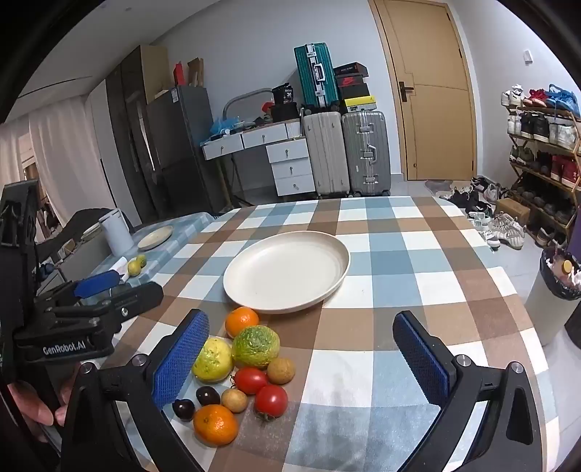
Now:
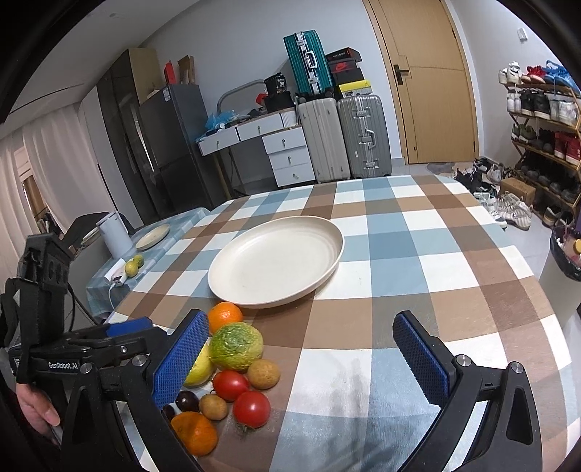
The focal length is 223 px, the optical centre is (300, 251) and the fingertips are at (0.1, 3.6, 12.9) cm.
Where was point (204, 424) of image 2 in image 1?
[227, 416]
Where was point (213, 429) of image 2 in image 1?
[234, 420]
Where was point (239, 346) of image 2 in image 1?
[262, 345]
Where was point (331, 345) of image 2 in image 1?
[339, 347]
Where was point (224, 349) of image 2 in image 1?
[248, 348]
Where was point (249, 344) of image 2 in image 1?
[270, 344]
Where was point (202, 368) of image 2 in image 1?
[225, 365]
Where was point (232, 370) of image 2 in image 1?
[253, 367]
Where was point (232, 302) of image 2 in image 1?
[249, 307]
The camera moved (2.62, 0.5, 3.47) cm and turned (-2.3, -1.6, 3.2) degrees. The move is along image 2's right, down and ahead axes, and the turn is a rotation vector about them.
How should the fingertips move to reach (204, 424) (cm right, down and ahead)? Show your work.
Same point in image 1: (227, 416)
Lens distortion: too large to triangulate
Estimated depth ≈ 12.9 cm
Right of the camera ≈ -8.0 cm
Down from the camera ≈ 14.3 cm
From the fingertips = (right, down, depth) − fingertips = (-8.0, 14.3, 12.9) − (0.1, 3.6, 12.9) = (-8.1, 10.7, 0.0) cm
If I closed now, would that point be between the fingertips? no
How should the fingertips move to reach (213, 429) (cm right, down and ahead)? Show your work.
Same point in image 1: (234, 420)
Lens distortion: too large to triangulate
Estimated depth ≈ 13.3 cm
Right of the camera ≈ -7.4 cm
Down from the camera ≈ 15.2 cm
From the fingertips = (right, down, depth) − fingertips = (-7.4, 15.2, 13.3) − (0.1, 3.6, 12.9) = (-7.5, 11.6, 0.4) cm
If I closed now, would that point be between the fingertips? no
